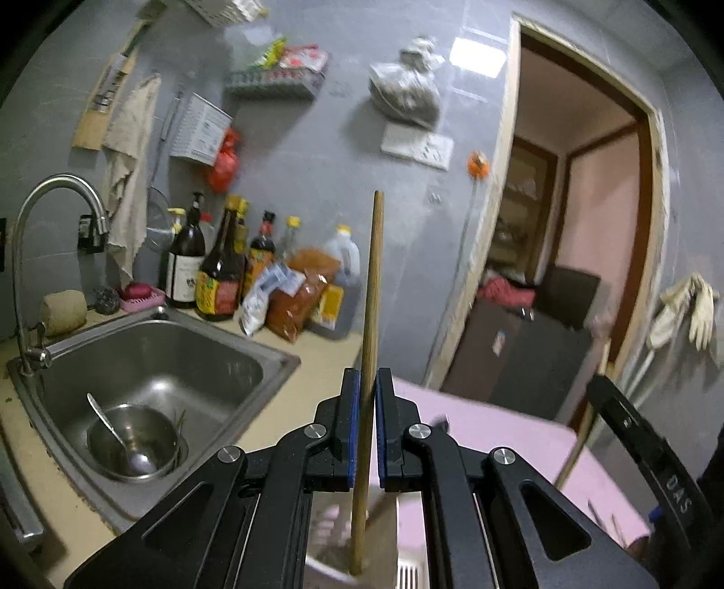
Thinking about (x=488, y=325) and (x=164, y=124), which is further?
(x=488, y=325)

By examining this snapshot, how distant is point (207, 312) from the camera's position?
20.36 inches

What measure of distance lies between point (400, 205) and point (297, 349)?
1.345 ft

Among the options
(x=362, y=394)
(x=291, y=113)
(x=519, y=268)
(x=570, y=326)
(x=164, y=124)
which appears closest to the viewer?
(x=362, y=394)

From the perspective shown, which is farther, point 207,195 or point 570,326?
point 570,326

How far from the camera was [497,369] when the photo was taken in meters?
1.091

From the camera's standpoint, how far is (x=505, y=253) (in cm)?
185.6

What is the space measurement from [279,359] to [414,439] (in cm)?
43.3

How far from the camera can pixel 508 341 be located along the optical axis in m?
1.069

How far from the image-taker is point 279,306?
1.864ft

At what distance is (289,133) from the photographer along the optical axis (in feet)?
2.071

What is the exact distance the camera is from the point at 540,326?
101.4cm

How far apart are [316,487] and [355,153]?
709mm

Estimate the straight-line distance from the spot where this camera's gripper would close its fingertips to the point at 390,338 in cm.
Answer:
59.0

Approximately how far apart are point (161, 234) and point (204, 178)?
209 millimetres

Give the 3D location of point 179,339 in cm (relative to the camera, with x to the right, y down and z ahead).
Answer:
(-37.5, 6.7, 47.4)

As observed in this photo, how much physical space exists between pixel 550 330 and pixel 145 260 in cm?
144.0

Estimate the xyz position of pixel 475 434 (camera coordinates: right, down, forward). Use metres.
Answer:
(0.177, 0.204, 0.383)

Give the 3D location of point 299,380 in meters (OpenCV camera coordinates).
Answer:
(-0.104, 0.121, 0.430)

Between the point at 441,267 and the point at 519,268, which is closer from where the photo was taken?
the point at 441,267

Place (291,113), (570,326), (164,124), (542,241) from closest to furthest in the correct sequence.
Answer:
1. (164,124)
2. (291,113)
3. (570,326)
4. (542,241)

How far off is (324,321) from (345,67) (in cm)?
70.9

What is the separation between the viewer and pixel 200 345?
47.5cm

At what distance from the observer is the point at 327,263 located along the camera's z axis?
1.948 feet

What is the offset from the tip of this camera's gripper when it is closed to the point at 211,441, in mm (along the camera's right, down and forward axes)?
(-167, 114, 116)

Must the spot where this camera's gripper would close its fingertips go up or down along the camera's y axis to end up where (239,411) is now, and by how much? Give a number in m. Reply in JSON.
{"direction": "down", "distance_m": 0.100}

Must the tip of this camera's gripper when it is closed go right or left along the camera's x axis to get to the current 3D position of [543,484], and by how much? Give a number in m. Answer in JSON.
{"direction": "right", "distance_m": 0.047}
